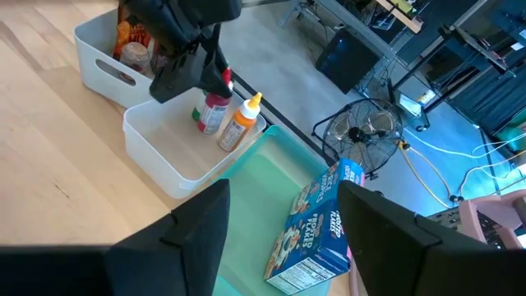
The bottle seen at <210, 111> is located 12.3 in from the end effector's fingertips.
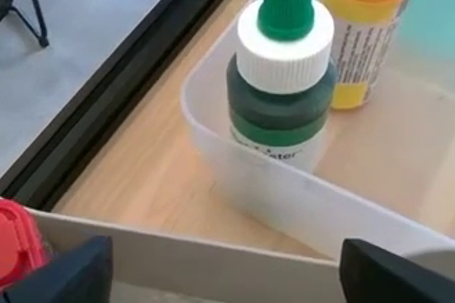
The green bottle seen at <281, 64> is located 2.1 in from the end effector's fingertips.
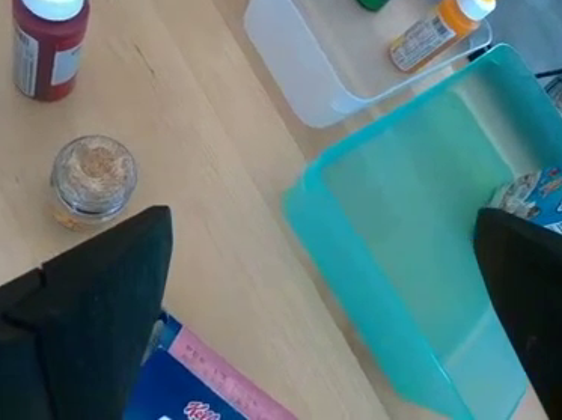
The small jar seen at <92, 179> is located 6.3 in from the end effector's fingertips.
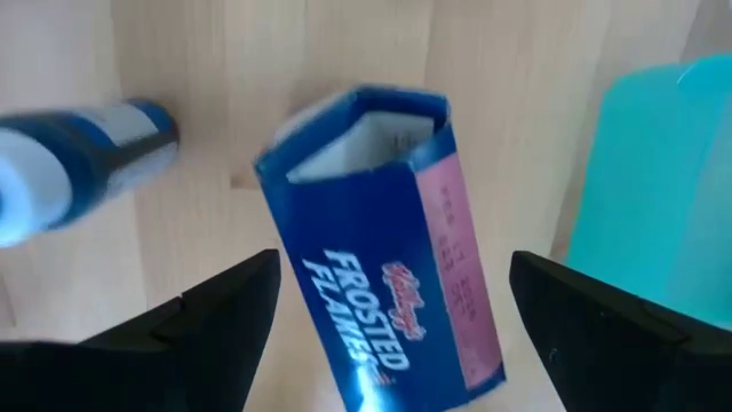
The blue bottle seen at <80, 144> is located 3.9 in from the end effector's fingertips.
